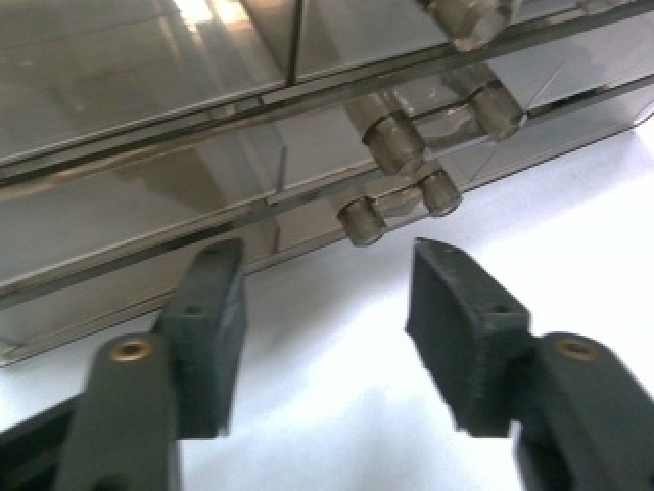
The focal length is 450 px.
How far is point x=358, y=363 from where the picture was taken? 0.129 meters
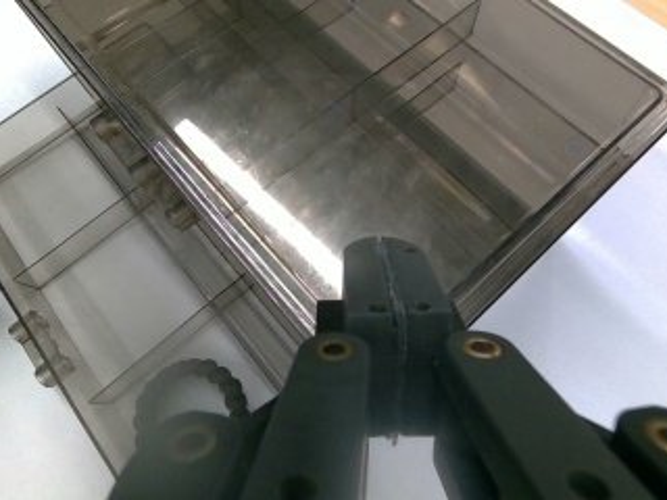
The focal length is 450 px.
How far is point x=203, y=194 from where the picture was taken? 0.129 meters
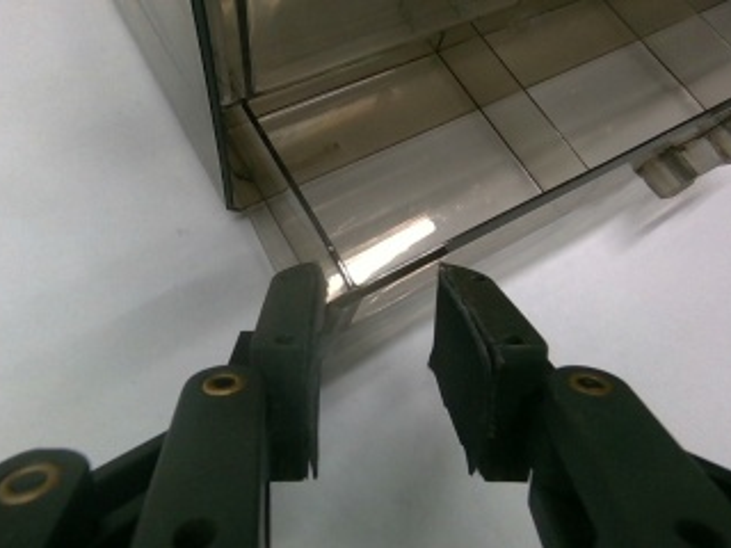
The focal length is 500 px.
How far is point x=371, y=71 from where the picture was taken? 0.151 meters
